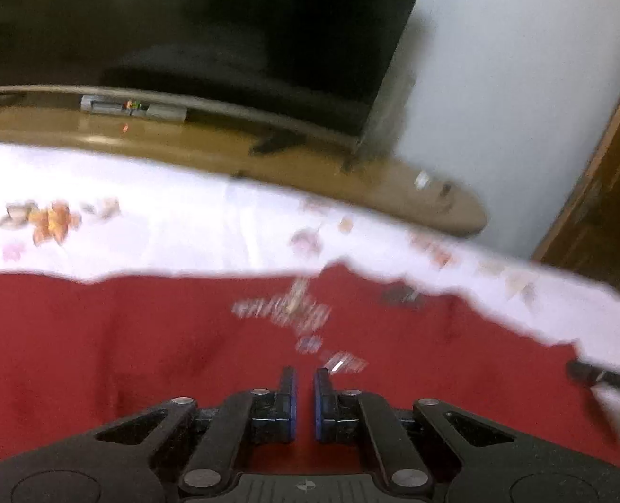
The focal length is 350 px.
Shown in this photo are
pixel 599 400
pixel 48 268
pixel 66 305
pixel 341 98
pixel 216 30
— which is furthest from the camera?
pixel 341 98

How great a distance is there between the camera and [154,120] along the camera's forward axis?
73.4cm

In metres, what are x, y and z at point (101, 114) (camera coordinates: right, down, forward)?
(-0.492, -0.344, 0.698)

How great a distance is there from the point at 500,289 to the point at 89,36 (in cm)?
93.1

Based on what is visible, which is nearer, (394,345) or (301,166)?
(394,345)

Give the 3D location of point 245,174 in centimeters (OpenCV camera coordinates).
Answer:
(-12.1, -14.7, 65.3)

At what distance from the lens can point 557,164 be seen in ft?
3.64

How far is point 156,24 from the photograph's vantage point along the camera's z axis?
60.2 cm

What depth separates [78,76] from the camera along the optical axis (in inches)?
24.84

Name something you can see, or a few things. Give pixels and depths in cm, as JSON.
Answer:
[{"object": "large dark television", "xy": [163, 26], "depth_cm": 60.8}, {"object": "low wooden stand", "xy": [211, 149], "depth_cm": 68.7}, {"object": "dark red garment", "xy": [116, 352], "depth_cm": 15.5}, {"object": "white floral bedsheet", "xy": [163, 230], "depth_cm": 26.1}]

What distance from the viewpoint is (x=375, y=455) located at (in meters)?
0.07

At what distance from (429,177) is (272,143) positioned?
0.52m

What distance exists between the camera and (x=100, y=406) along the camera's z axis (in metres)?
0.13

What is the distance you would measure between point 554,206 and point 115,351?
1551 millimetres

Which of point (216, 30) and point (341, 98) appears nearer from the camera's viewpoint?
point (216, 30)

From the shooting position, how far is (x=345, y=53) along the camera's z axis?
68.5 cm

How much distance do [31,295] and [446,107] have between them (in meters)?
1.14

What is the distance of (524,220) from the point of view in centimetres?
124.6
